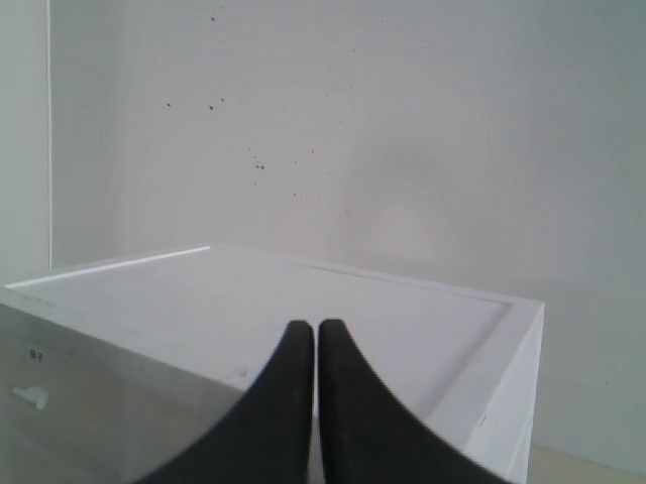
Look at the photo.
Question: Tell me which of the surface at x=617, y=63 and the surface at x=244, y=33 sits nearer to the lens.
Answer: surface at x=617, y=63

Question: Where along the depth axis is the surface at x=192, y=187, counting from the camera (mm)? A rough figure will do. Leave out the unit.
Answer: 792

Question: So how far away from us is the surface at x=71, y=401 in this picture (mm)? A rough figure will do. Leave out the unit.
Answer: 288

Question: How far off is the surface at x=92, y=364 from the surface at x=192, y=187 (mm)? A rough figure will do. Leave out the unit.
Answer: 547

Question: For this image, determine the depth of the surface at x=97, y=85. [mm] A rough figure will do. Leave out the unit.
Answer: 856

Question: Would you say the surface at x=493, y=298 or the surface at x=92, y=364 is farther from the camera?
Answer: surface at x=493, y=298

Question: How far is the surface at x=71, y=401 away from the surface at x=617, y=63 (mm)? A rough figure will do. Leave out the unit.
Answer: 570

